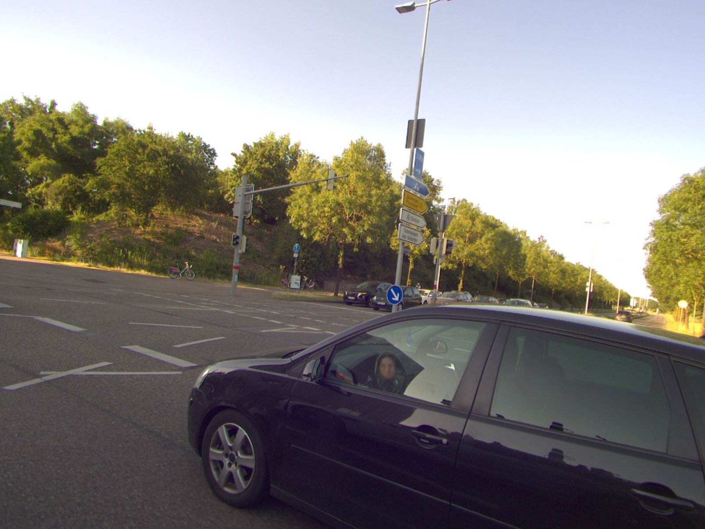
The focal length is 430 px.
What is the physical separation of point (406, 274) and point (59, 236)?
1516 inches

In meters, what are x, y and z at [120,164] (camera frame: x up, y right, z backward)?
(7.37, -17.81, -33.95)

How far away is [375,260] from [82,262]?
102 ft

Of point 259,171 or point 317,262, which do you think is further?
point 259,171

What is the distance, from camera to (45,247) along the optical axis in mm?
31751

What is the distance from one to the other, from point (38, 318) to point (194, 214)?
1377 inches

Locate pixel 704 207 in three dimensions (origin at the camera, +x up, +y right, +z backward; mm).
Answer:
(2296, 14730, -17968)

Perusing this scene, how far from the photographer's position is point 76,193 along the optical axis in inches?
1586

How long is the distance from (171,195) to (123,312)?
26.9 meters

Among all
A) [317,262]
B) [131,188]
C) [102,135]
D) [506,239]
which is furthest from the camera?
[506,239]

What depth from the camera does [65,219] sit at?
37266 millimetres

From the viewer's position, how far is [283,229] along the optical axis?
39231 mm

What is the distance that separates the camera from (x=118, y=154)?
1382 inches

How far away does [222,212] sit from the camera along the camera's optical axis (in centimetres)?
5003

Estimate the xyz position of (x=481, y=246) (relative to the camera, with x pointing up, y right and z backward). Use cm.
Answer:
(179, 1357, -4531)

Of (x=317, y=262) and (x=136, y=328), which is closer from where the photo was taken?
(x=136, y=328)

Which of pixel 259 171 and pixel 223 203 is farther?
pixel 223 203

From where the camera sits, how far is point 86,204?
40.0m

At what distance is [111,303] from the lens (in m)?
12.2

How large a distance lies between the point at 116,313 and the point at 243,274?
25.0m

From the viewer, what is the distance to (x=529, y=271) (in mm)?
63584

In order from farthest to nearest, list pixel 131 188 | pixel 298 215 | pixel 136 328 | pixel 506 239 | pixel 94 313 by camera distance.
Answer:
1. pixel 506 239
2. pixel 131 188
3. pixel 298 215
4. pixel 94 313
5. pixel 136 328

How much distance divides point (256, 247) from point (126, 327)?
33401 millimetres
